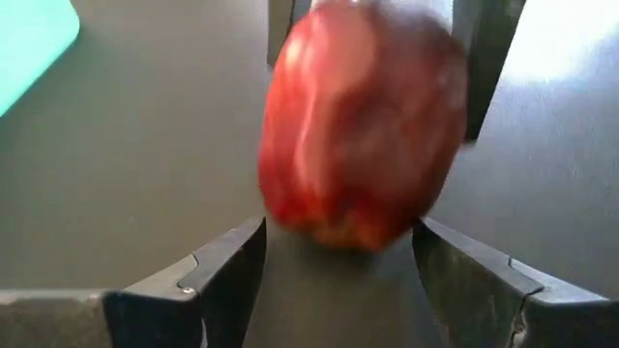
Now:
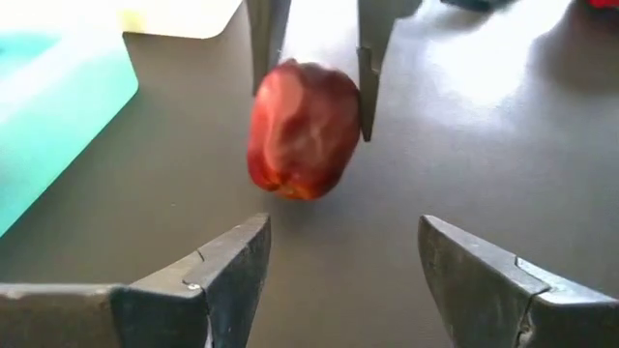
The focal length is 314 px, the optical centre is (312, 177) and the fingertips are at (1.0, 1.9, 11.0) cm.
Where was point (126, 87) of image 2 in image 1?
[62, 26]
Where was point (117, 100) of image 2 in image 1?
[51, 42]
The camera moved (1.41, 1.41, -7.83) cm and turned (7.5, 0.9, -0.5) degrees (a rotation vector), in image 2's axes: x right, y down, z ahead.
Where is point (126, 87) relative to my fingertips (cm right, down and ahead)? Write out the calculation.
Match in image 1: (62, 26)
Lens distortion: small
With the camera's turn undone = (62, 26) rotated by (-7.5, -0.9, 0.5) degrees = (68, 70)
Disparity in x = 68 - 126 = -58 px
Pixels from centre = 68 - 312 = -244 px
Depth = (focal length · move right - pixels from centre · move ahead) / disparity = (314 · 1.41 - (-244) · (-7.83)) / (-58) = (442.74 - 1910.52) / (-58) = -1467.78 / (-58) = 25.3 cm
Right of the camera ≈ -15.2 cm
Down from the camera ≈ -7.4 cm
From the fingertips = (right, down, depth) - fingertips = (-15.2, -7.4, 25.3) - (1.0, 1.9, 11.0) = (-16.2, -9.3, 14.3) cm
Between the fingers? no
